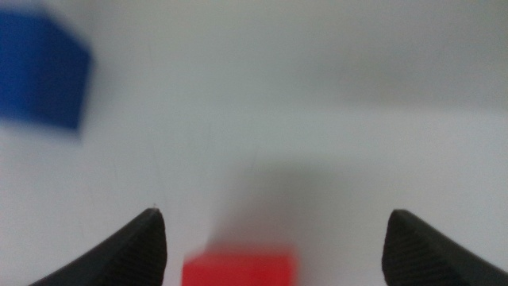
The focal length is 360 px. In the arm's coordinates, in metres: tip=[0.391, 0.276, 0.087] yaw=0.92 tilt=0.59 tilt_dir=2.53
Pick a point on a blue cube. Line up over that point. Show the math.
Blue cube: at (40, 75)
Going straight down, the gripper lands at: (268, 238)
Error right in the picture: about -0.106 m
Error up in the picture: about 0.074 m
Picture right, in the arm's axes = (cos(yaw), sin(yaw)) = (cos(0.92), sin(0.92)) = (0.606, 0.796)
Picture up, in the arm's axes = (-sin(yaw), cos(yaw)) = (-0.796, 0.606)
Move = error right * picture right + error up * picture up = -0.106 * (0.606, 0.796) + 0.074 * (-0.796, 0.606) = (-0.123, -0.040) m
Target = tip + move = (0.391, 0.276) + (-0.123, -0.040) = (0.268, 0.236) m
Distance to move = sqrt((-0.123)^2 + (-0.040)^2) = 0.129 m
Lined up before the move (within 0.02 m)? 0.129 >= 0.02, so no
